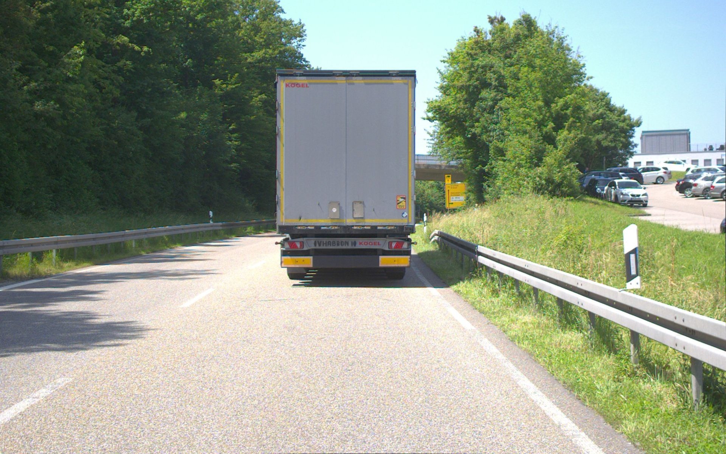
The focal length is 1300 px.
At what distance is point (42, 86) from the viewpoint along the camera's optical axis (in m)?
40.4

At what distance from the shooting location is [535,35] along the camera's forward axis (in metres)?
75.0

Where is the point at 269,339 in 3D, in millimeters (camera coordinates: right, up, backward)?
(-1023, -1309, -14547)

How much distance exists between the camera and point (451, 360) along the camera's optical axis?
12.8 metres

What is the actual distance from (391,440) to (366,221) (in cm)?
1476

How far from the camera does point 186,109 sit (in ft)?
247

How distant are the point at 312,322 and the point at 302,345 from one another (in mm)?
2756

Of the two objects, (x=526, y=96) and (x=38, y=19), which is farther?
(x=526, y=96)

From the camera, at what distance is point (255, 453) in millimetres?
8026

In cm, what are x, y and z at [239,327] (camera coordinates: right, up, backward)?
(-150, -129, -1603)

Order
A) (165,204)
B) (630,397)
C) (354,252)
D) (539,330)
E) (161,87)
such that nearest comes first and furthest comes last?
(630,397) → (539,330) → (354,252) → (161,87) → (165,204)

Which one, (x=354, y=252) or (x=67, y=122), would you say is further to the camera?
(x=67, y=122)

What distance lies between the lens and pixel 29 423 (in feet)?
29.5

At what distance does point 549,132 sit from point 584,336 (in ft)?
163

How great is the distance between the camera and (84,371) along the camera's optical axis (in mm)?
11711

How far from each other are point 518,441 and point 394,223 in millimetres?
14848

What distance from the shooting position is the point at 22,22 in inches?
1775

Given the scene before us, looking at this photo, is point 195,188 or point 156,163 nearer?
point 156,163

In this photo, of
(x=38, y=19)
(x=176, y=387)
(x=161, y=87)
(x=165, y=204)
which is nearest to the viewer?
(x=176, y=387)

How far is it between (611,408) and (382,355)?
3.89 meters

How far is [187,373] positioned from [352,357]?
1956 millimetres

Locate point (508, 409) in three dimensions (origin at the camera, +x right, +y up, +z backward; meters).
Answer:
(1.11, -1.39, -9.69)

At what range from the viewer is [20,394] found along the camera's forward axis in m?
10.3
